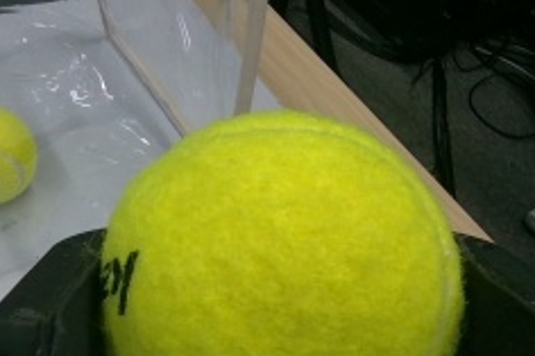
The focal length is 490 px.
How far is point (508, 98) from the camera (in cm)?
155.8
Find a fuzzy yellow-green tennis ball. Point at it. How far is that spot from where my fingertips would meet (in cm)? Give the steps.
Where the fingertips would meet: at (269, 261), depth ≈ 11.2 cm
Fuzzy yellow-green tennis ball: at (282, 266), depth ≈ 7.1 cm
Forward = object depth - fingertip depth = 7.1 - 11.2 = -4.1 cm
Right of the fingertips ≈ -0.1 cm
Down from the fingertips ≈ -0.2 cm
Straight-line distance = √(forward² + right² + down²) = √((-4.1)² + (-0.1)² + (-0.2)²) = 4.1 cm
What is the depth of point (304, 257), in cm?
7.1
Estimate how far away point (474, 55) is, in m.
1.655
